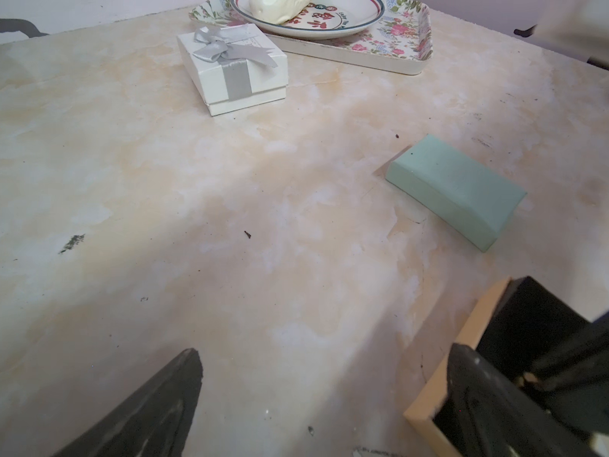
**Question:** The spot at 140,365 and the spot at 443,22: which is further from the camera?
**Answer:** the spot at 443,22

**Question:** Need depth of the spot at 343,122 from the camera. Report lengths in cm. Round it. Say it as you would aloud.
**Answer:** twenty-three centimetres

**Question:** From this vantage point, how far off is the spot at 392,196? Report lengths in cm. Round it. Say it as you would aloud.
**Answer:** eighteen centimetres

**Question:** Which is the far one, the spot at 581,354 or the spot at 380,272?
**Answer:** the spot at 380,272

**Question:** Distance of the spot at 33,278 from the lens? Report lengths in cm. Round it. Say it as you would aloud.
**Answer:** fourteen centimetres

